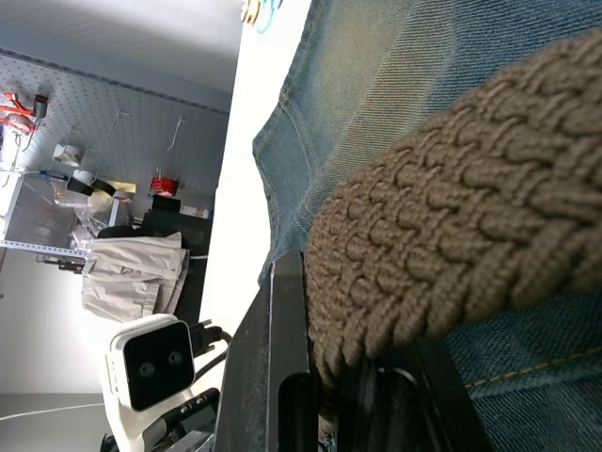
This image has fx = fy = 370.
Give the depth of the point at column 216, row 327 relative to the camera. [mm] A rough figure will do.
roughly 266 millimetres
How far does the camera sit from the point at column 564, row 411? [mm] A rough figure will do.
roughly 95 millimetres
which one closer to camera, the point at column 369, row 251 or the point at column 172, row 366?
the point at column 369, row 251
For the point at column 71, row 27 and the point at column 114, row 293, which is farther from the camera?
the point at column 114, row 293
How far is the point at column 116, row 282 from where the picture was taken? [mm] A rough figure will do.
roughly 1218 millimetres
